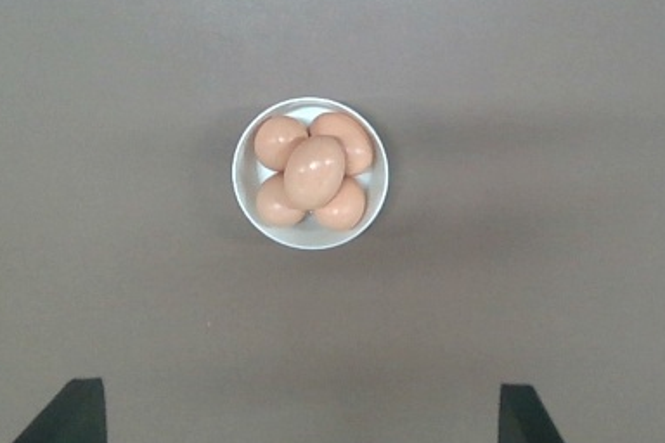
**Question:** By how much, and which way, is the bowl at pixel (x=250, y=172) off to the side of the gripper?
(A) 67 millimeters left
(B) 67 millimeters right
**Answer:** (A)

**Question:** Give the along-axis distance from the fingertip plane to the brown egg at pixel (x=335, y=123).
(A) 241 millimeters
(B) 356 millimeters
**Answer:** (B)

**Question:** The bowl at pixel (x=250, y=172): still ahead of the fingertips after they advance 800 millimeters in the direction they face?
(A) Yes
(B) No
**Answer:** (B)

**Question:** What would it take, sideways and vertically, for the arm to point at the brown egg at pixel (x=335, y=123)?
(A) 1 millimeter right, 44 millimeters up
(B) 1 millimeter right, 44 millimeters down
**Answer:** (A)

